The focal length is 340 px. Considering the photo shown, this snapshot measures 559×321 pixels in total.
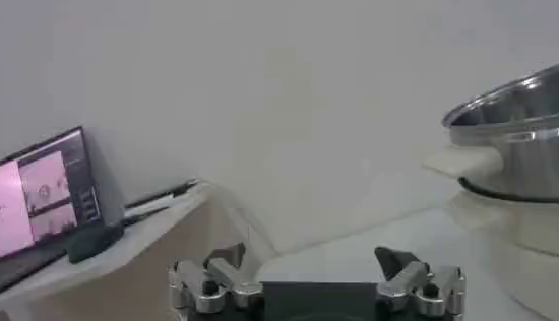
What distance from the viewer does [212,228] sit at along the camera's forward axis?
2.590ft

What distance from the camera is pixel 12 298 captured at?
0.492 metres

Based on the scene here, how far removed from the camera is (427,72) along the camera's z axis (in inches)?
25.23

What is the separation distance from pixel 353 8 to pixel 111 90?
57.3cm

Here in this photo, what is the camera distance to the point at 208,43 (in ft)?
2.417

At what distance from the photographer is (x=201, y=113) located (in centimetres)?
76.0

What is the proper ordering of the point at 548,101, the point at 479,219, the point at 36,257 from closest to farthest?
the point at 479,219, the point at 548,101, the point at 36,257

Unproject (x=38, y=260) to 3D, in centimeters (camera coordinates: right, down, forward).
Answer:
(-44.9, 18.7, 64.1)

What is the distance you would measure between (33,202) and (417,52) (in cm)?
94.8

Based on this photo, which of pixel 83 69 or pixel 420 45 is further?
pixel 83 69

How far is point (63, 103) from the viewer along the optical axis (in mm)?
844

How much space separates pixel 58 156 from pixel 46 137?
0.072m

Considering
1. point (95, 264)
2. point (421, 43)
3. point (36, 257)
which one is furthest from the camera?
point (36, 257)

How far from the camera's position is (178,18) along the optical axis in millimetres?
747

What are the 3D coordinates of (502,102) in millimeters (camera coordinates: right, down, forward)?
(293, -77, 425)

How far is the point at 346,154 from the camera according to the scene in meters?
0.697

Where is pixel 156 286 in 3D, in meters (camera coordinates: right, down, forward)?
(-0.309, 0.318, 0.847)

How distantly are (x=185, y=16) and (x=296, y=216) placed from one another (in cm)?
49.6

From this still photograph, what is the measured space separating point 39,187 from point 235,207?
0.496m

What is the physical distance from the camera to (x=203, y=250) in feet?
2.636

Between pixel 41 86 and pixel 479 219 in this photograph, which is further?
pixel 41 86

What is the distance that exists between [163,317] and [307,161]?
55.3 cm

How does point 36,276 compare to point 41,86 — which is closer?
point 36,276
